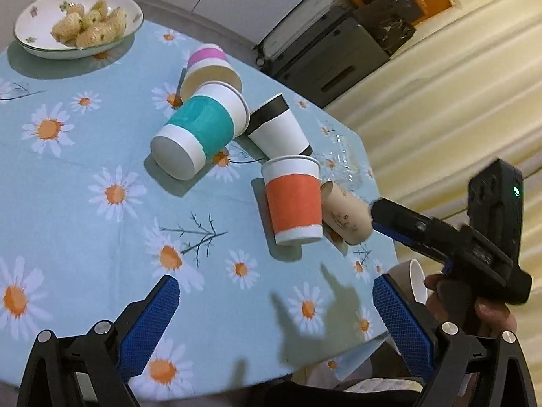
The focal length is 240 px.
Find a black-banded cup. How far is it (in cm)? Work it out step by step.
Position in the image: (279, 126)
Edges: (256, 145), (297, 122)
Apparent size = sqrt((297 - 256)^2 + (145 - 122)^2) = 47 px
Physical size ≈ 6.2 cm
Distance from the camera = focal length * physical size / apparent size = 240 * 6.2 / 47 = 31.7 cm
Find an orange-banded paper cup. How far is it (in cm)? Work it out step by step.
Position in the image: (294, 200)
Edges: (288, 155), (300, 243)
Apparent size = sqrt((300 - 288)^2 + (243 - 155)^2) = 89 px
Physical size ≈ 9.8 cm
Distance from the camera = focal length * physical size / apparent size = 240 * 9.8 / 89 = 26.4 cm
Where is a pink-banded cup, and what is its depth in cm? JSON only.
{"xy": [210, 71], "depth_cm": 23.4}
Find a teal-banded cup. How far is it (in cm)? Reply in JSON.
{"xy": [202, 128], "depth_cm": 20.3}
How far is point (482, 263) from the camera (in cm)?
12.1
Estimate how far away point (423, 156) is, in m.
0.945
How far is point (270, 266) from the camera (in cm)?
27.1
